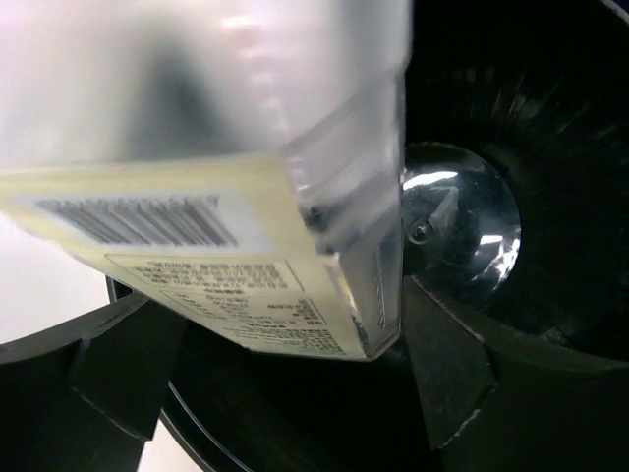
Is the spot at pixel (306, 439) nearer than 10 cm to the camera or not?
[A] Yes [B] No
B
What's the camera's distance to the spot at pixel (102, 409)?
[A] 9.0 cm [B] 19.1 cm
A
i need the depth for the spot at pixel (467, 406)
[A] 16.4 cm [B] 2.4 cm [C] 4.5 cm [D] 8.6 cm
D
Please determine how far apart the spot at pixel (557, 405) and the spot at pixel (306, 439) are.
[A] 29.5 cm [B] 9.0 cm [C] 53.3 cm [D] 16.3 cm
D
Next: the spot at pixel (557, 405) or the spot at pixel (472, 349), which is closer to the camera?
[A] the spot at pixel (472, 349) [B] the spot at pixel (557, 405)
B
